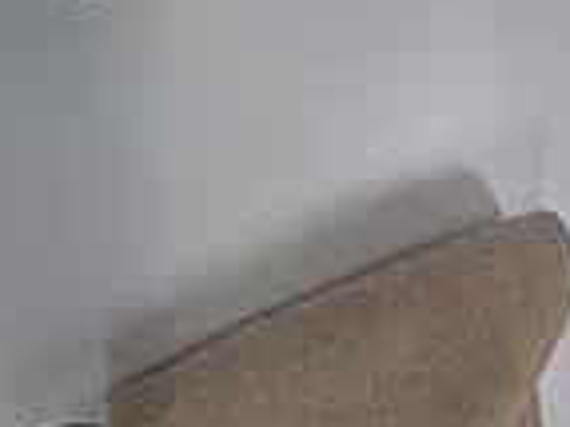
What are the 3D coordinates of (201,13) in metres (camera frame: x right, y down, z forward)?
(-0.023, -0.057, 0.256)

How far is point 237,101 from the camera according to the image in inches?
10.70

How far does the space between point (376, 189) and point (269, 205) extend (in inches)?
1.69

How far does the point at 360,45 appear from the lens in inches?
11.26

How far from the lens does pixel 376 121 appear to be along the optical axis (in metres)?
0.300

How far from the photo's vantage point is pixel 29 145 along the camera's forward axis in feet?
0.808

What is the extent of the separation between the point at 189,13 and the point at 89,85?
3.4cm

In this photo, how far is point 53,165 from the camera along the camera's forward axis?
25.1cm

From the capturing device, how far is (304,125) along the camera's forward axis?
0.940ft

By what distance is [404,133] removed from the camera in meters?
0.309

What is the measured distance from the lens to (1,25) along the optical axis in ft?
0.761

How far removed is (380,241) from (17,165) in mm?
131

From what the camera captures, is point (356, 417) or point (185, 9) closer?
point (185, 9)

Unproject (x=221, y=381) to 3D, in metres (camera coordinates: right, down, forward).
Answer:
(-0.018, 0.051, 0.273)

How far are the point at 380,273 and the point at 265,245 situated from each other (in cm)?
4.2

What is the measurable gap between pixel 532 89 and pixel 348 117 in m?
0.087

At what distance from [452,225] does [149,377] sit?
0.422ft

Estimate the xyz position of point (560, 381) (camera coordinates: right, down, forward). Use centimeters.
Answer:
(13.6, 8.3, 41.1)

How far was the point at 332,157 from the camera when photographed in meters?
0.296
